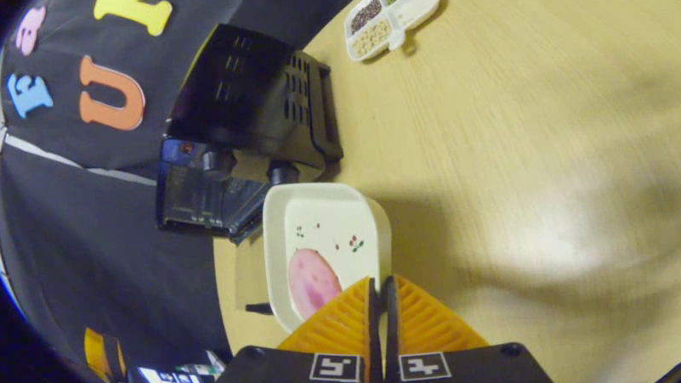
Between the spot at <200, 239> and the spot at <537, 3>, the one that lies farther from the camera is the spot at <200, 239>.
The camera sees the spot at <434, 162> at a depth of 213 millimetres.
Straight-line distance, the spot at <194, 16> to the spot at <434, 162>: 672 millimetres.
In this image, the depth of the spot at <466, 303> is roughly 169 millimetres.
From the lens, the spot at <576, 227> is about 118 millimetres away.
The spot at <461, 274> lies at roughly 178 millimetres from the camera.
